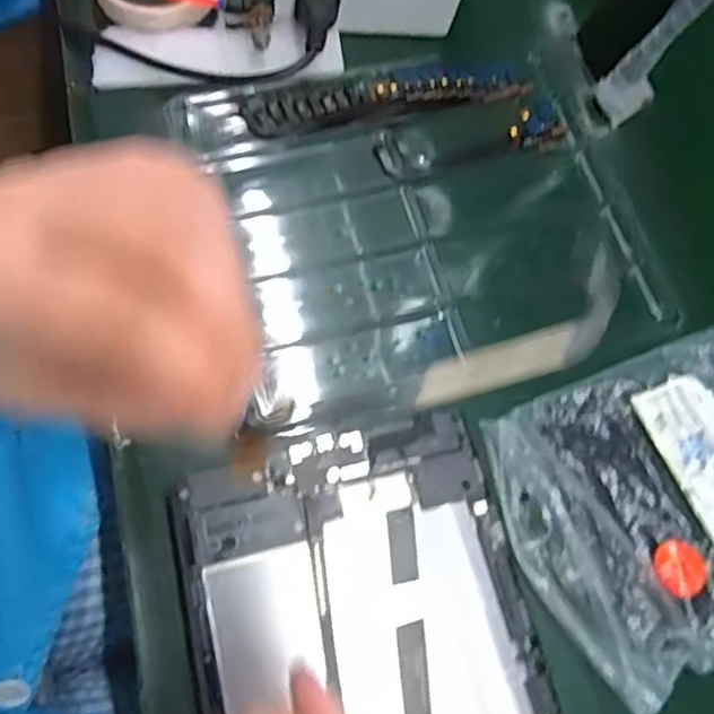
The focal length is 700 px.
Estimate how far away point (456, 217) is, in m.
0.422
